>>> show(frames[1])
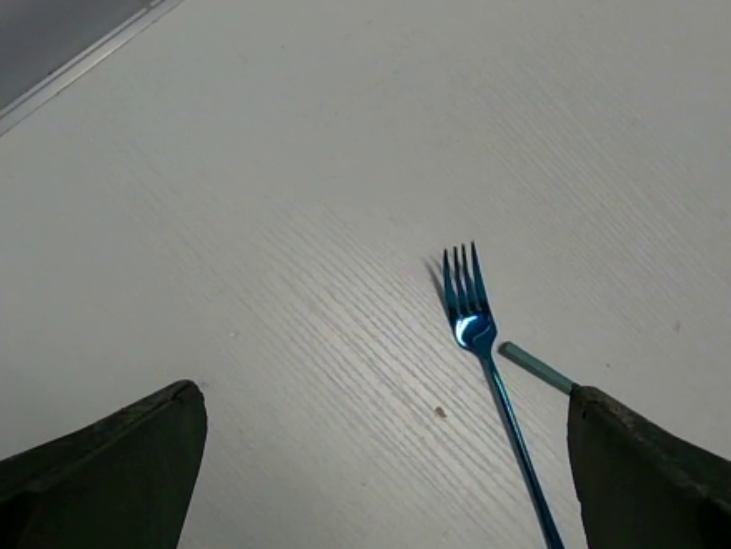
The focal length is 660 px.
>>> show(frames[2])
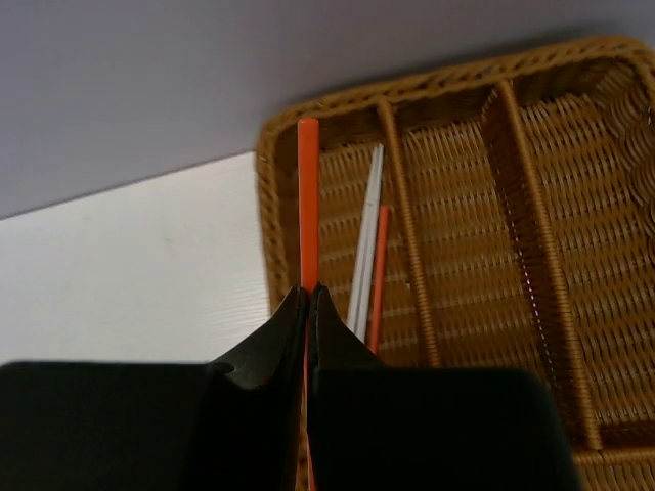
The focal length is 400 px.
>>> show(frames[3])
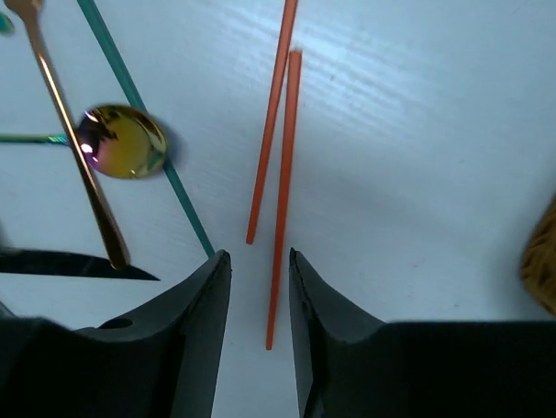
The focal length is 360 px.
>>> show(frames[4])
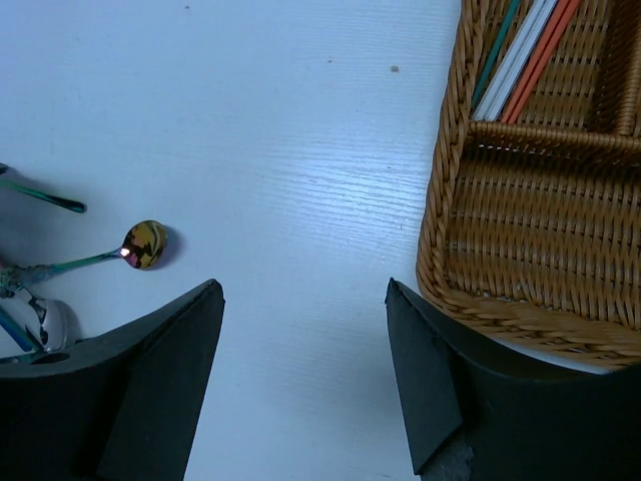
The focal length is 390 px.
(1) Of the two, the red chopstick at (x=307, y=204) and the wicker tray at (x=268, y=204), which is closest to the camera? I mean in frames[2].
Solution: red chopstick
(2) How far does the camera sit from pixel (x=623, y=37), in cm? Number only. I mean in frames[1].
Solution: 40.8
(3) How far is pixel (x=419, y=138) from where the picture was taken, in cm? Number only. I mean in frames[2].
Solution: 34.6
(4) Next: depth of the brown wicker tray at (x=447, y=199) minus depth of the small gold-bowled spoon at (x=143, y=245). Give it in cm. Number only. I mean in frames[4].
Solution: -8.2
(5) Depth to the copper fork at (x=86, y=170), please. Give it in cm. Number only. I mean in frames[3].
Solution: 21.3
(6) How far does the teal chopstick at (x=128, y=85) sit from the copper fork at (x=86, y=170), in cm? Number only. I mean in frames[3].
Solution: 5.7
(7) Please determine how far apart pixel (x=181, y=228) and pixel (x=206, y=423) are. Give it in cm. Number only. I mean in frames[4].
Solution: 17.5
